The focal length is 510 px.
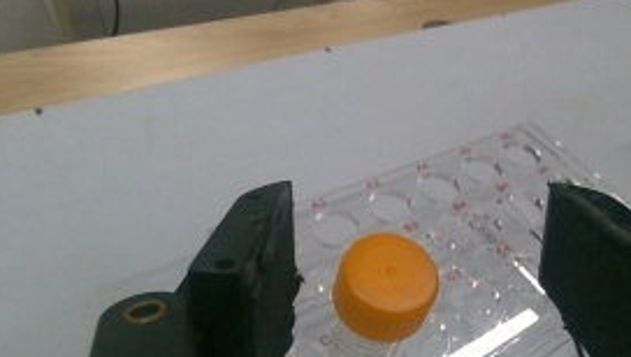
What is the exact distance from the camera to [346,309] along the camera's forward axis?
3.93 inches

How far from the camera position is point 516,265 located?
0.170 meters

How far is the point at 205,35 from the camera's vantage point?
1.441 feet

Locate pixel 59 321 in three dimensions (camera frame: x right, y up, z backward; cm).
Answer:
(-10.7, -6.0, -21.9)

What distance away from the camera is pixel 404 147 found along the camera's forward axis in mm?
322

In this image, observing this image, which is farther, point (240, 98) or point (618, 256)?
point (240, 98)

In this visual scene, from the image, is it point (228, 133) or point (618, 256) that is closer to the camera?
point (618, 256)

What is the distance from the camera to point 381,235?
107 mm

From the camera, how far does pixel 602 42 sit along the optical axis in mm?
461

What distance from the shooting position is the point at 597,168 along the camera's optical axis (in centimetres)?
32.4

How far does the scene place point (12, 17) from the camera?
174.5 cm

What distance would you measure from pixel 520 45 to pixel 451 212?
31.5 cm

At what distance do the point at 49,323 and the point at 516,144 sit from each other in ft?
0.700

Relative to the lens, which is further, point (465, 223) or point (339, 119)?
point (339, 119)

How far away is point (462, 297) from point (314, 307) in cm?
4.9

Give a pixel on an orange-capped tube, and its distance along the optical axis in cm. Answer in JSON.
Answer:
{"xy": [383, 304], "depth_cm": 9.5}

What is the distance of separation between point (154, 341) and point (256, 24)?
16.84 inches

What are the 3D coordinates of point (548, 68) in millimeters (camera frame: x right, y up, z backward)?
(198, 94, -415)
